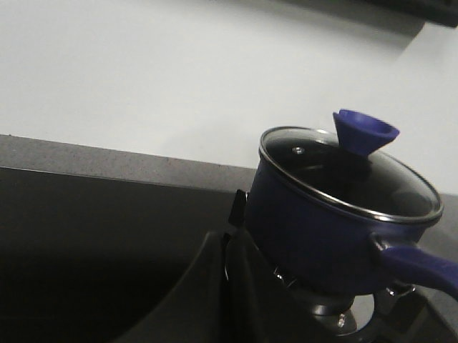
[request] How far is the rounded blue knob from the end of the gripper fingers?
[reply] around 21.1 cm
[request] Measure the gap from the fingertips to the pot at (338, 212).
[reply] around 16.9 cm
